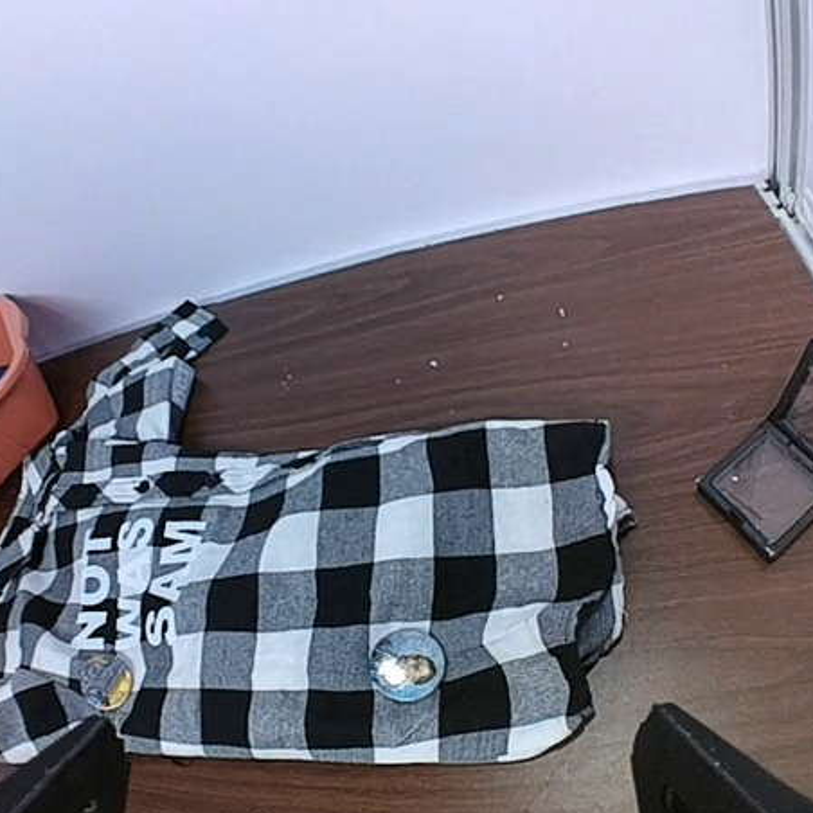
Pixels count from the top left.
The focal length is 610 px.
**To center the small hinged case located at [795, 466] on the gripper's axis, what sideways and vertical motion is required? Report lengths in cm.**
Right by 26.0 cm, then down by 6.1 cm.

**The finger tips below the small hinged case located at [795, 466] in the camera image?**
Yes.

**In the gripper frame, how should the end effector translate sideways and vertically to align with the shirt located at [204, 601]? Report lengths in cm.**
Left by 11.1 cm, then down by 16.9 cm.

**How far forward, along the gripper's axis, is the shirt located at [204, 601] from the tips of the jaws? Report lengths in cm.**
Approx. 23.9 cm.

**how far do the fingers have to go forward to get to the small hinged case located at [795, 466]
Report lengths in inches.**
Approx. 8.5 in.

